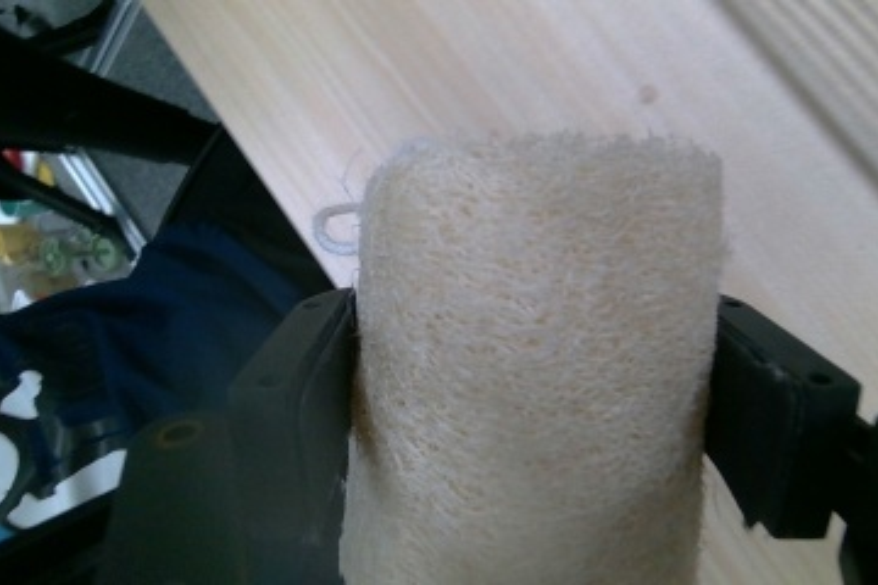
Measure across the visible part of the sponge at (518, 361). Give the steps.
Real size ≈ 5.3 cm
Endpoints: (362, 351), (708, 374)
Size in the image = √((708 − 362)² + (374 − 351)²) = 347 px
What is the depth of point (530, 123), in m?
0.197
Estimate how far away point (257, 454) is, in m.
0.066
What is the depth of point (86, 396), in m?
0.313
